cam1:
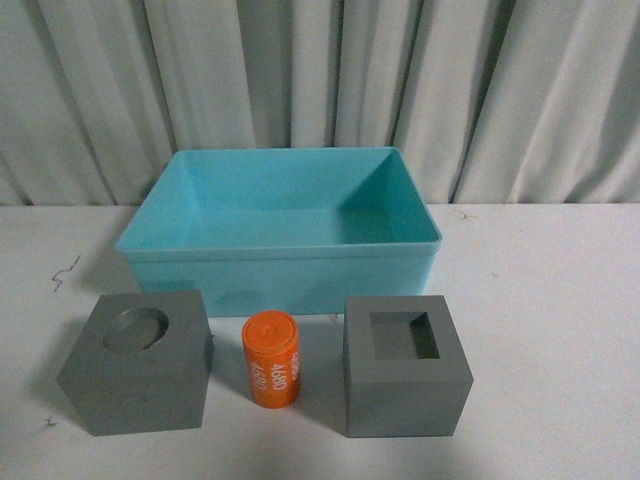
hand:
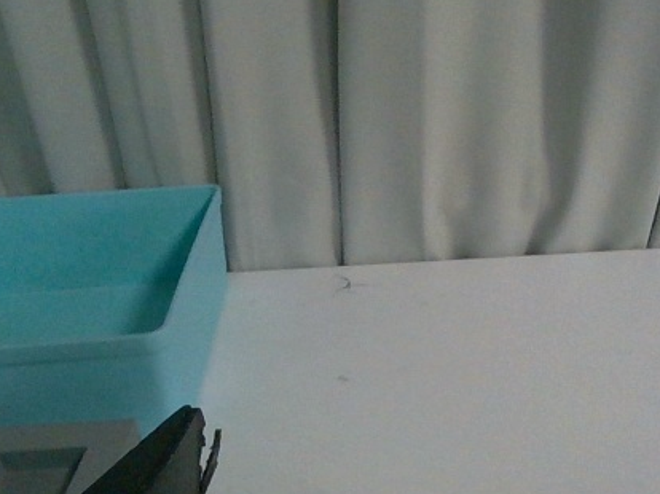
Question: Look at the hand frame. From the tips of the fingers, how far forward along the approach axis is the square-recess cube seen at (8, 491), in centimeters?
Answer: 15.6 cm

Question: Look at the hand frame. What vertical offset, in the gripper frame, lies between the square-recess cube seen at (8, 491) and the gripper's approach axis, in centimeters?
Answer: down 20.3 cm

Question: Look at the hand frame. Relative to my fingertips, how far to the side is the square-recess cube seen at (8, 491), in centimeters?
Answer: left 21.0 cm

